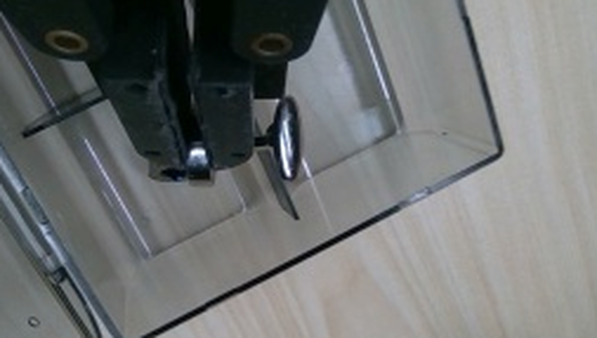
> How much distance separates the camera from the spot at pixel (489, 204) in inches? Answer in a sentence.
The spot at pixel (489, 204) is at a depth of 8.5 inches.
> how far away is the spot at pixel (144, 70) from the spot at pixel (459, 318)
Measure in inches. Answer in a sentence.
The direct distance between the spot at pixel (459, 318) and the spot at pixel (144, 70) works out to 7.8 inches.
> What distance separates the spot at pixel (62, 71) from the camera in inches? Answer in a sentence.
From the look of it, the spot at pixel (62, 71) is 6.0 inches from the camera.
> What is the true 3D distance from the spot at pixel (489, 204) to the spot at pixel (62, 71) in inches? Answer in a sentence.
Measured in 3D, the distance from the spot at pixel (489, 204) to the spot at pixel (62, 71) is 6.7 inches.
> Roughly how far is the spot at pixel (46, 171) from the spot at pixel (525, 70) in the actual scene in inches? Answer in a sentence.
The estimated distance from the spot at pixel (525, 70) to the spot at pixel (46, 171) is 7.0 inches.
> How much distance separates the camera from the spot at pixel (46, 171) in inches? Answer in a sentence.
The distance from the camera to the spot at pixel (46, 171) is 6.3 inches.
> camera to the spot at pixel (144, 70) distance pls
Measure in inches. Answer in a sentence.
Measured from the camera, the spot at pixel (144, 70) is 2.8 inches away.
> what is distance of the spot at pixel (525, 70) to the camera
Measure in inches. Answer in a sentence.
In this image, the depth of the spot at pixel (525, 70) is roughly 8.0 inches.
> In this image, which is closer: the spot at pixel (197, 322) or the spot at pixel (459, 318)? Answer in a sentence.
Out of the spot at pixel (197, 322) and the spot at pixel (459, 318), closest to the camera is the spot at pixel (197, 322).
